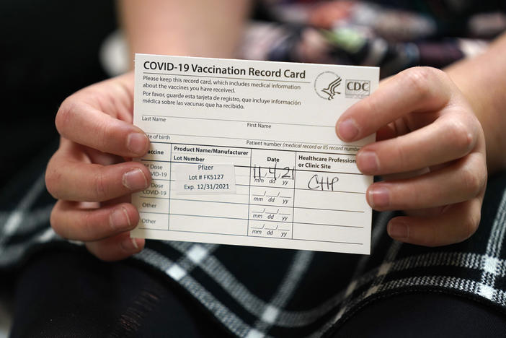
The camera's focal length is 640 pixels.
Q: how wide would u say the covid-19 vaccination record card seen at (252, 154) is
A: 0.102 m wide.
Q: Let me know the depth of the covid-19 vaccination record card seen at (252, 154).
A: About 0.268 m.
